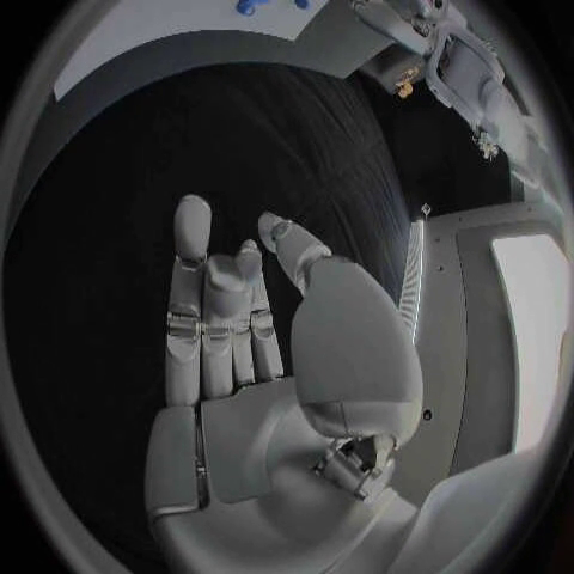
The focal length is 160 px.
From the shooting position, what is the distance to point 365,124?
1.293 metres

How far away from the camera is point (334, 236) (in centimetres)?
93.9

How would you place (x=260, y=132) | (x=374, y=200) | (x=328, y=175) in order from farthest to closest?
(x=374, y=200)
(x=328, y=175)
(x=260, y=132)

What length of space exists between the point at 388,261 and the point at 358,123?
3.894 ft

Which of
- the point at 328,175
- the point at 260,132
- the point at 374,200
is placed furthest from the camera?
the point at 374,200

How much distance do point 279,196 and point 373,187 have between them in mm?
1174

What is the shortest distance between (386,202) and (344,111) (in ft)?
2.999

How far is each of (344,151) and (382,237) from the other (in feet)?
2.499

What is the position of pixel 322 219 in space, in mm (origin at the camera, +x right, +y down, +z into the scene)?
(226, -306, 873)

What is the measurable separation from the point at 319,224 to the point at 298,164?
0.950ft

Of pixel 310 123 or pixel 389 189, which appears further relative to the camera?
pixel 389 189

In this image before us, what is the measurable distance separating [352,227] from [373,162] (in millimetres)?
894

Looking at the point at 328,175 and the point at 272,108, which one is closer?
the point at 272,108

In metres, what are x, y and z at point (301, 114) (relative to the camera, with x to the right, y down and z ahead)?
(0.120, -0.853, 0.775)

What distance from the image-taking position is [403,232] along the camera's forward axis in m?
1.913

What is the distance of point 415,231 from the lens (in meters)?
2.062

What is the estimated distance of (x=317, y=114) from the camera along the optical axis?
85.5 centimetres

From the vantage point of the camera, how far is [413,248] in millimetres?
1973

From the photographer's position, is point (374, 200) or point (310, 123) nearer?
point (310, 123)

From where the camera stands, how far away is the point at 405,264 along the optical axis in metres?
1.945

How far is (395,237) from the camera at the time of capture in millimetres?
1642

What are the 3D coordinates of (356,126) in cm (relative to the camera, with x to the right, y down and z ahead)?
(72.8, -125.7, 117.8)

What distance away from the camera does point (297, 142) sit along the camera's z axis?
0.760 metres
